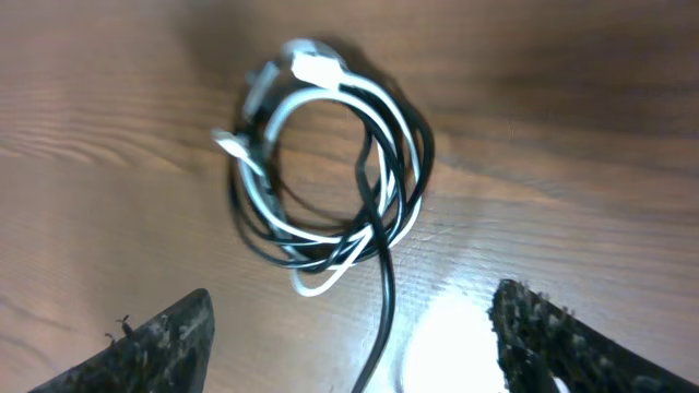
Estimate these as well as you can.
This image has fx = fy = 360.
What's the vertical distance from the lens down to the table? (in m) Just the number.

0.194

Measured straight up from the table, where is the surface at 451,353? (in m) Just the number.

0.000

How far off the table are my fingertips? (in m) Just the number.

0.112

